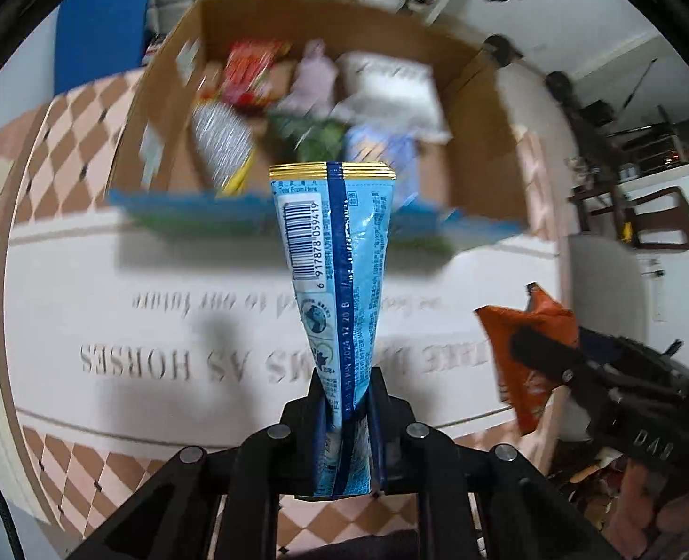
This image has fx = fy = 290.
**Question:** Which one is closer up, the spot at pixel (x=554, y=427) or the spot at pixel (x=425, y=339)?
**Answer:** the spot at pixel (x=425, y=339)

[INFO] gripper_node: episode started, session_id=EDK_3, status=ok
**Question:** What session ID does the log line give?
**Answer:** The session ID in the log line is EDK_3.

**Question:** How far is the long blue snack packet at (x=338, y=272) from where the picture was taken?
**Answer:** approx. 7.7 cm

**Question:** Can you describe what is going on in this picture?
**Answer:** A black gripper is holding a long packet upright above a table with a diamond-patterned border and printed lettering. Behind it is an open cardboard box with several packets inside. On the right, another black gripper is by a second packet, and a chair can be seen in the background.

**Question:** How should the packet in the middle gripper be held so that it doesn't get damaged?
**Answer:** Grip it gently but firmly around its lower part, without squeezing hard enough to crush the contents or burst the wrapper.

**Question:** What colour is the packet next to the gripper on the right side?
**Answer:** It is orange.

